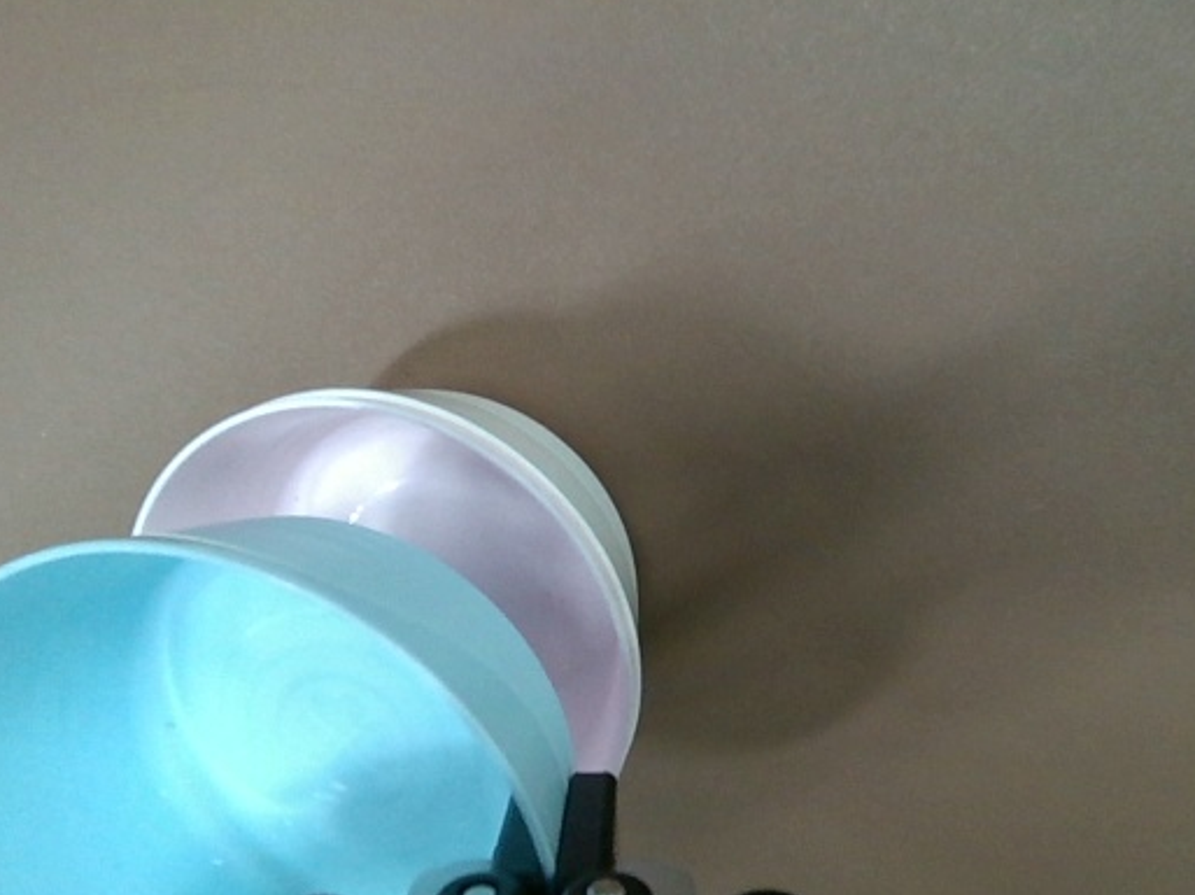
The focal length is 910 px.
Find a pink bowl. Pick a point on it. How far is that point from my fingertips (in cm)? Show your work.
Where the fingertips would meet: at (566, 821), depth ≈ 16.4 cm
Pink bowl: at (399, 492), depth ≈ 21.9 cm
Ahead = object depth - fingertip depth = 21.9 - 16.4 = 5.5 cm
Right of the fingertips ≈ -4.4 cm
Down from the fingertips ≈ -6.0 cm
Distance = √(ahead² + right² + down²) = √(5.5² + (-4.4)² + (-6.0)²) = 9.3 cm
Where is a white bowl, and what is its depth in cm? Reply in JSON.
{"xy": [592, 516], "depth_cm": 20.2}
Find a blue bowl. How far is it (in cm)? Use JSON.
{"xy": [203, 746], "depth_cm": 18.2}
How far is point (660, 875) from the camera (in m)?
0.246
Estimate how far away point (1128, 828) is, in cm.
21.7
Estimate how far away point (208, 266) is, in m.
0.229
